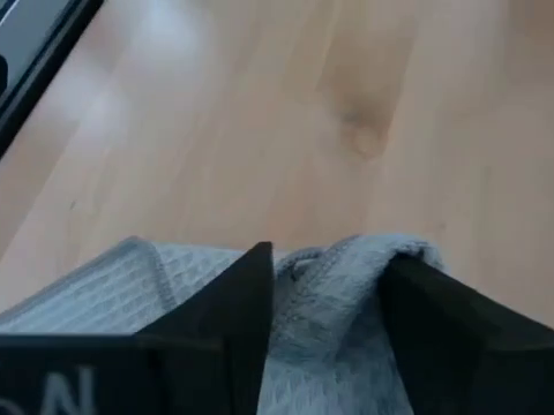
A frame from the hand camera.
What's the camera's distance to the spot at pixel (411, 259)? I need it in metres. 0.092 m.
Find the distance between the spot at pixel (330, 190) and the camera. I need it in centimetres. 20.1 cm.
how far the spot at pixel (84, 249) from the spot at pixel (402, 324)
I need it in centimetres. 19.0 cm.
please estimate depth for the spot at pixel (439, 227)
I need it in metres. 0.182 m.
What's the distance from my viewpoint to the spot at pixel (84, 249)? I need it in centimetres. 21.5 cm.
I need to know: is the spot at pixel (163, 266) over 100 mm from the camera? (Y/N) Y.
